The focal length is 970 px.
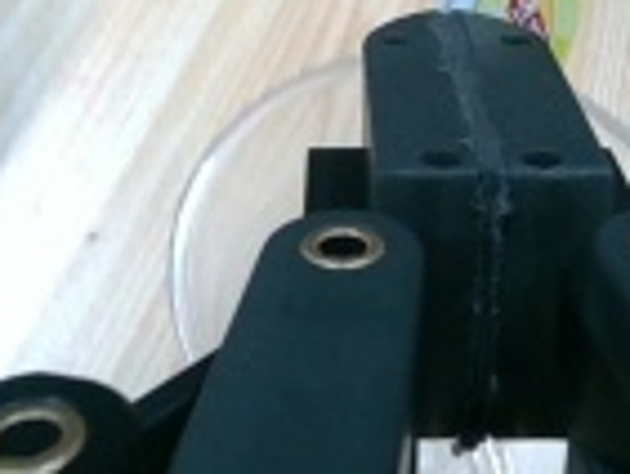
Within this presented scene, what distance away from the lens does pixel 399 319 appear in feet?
0.237

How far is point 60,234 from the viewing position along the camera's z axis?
0.236 metres

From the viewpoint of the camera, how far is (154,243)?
0.770 feet

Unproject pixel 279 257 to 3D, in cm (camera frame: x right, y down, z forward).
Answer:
(-0.3, 0.1, 8.0)

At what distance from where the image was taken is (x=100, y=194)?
242 mm

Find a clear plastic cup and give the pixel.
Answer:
(247, 176)

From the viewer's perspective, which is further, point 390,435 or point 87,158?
point 87,158

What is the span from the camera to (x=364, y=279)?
3.04 inches

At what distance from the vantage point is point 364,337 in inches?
2.76

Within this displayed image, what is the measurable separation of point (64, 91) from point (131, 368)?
0.082 metres

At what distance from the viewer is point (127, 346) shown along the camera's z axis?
0.726 ft

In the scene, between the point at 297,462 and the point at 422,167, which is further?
the point at 422,167

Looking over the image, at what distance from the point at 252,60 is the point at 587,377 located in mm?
195

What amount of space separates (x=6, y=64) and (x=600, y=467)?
21.9cm

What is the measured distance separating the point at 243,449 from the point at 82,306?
0.172 meters

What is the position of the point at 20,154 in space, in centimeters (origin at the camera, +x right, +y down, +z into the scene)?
(-7.4, -2.1, 24.7)

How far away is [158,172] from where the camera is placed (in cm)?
24.5

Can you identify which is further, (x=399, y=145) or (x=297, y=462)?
(x=399, y=145)
